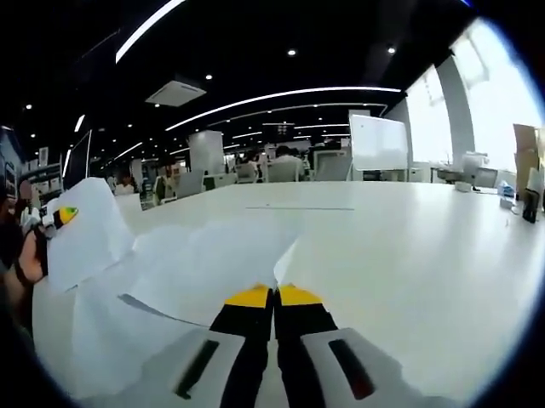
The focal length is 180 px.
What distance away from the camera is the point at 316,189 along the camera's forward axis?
70.8 cm

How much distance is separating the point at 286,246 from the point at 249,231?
0.092m

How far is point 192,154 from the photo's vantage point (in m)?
5.275

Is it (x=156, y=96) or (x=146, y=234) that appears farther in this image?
(x=156, y=96)

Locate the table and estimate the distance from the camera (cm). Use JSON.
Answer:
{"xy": [408, 246], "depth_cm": 19.7}

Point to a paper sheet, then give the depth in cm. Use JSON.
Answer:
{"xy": [213, 263], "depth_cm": 21.5}

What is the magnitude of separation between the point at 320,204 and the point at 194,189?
2302mm

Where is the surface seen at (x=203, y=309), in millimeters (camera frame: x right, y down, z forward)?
(-61, 91, 131)

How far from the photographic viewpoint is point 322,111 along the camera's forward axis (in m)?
5.148

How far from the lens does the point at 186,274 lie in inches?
7.34

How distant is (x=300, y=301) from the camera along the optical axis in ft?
0.289

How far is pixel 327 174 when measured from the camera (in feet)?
3.873

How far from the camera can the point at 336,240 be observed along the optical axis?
0.252m

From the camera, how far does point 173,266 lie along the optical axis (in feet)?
0.664

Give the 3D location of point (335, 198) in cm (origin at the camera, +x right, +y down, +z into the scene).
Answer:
(19.3, -2.5, 53.4)

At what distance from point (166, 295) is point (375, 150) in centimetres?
209.0

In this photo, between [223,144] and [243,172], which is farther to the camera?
[223,144]

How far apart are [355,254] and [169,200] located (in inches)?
98.71

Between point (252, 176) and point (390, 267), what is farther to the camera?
point (252, 176)
